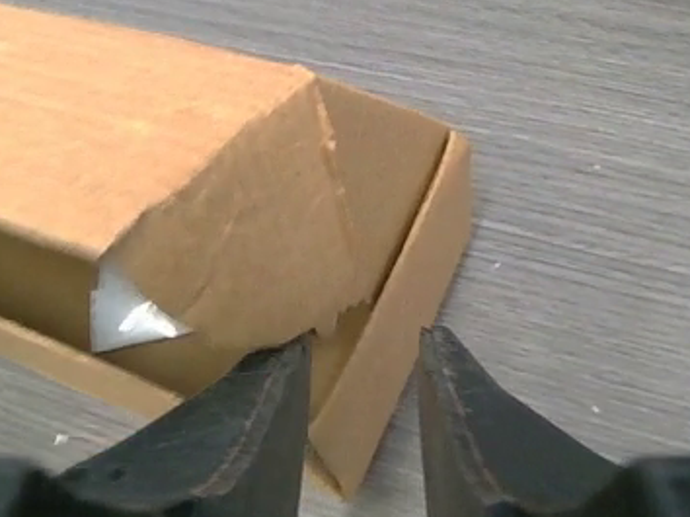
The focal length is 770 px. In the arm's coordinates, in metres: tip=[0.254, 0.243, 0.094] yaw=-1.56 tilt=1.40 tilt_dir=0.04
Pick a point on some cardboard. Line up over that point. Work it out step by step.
Cardboard: at (6, 153)
Going straight down, the gripper lands at: (411, 450)
Offset right in the picture ≈ -0.037 m
Offset up in the picture ≈ 0.002 m
Picture right, in the arm's axes = (cos(yaw), sin(yaw)) = (cos(-1.56), sin(-1.56)) = (0.011, -1.000)
Picture up, in the arm's axes = (-sin(yaw), cos(yaw)) = (1.000, 0.011)
Move = offset right · picture right + offset up · picture up = -0.037 · (0.011, -1.000) + 0.002 · (1.000, 0.011) = (0.002, 0.037) m
Target = tip + move = (0.254, 0.243) + (0.002, 0.037) = (0.256, 0.280) m
Length of the move = √(0.002² + 0.037²) = 0.037 m
Lined up before the move (within 0.02 m)? 0.037 ≥ 0.02, so no
